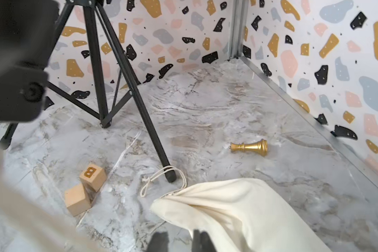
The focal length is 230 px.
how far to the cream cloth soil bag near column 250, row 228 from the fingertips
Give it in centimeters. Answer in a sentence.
From the end effector fingertips to the cream cloth soil bag near column 250, row 228 it is 20.2 cm.

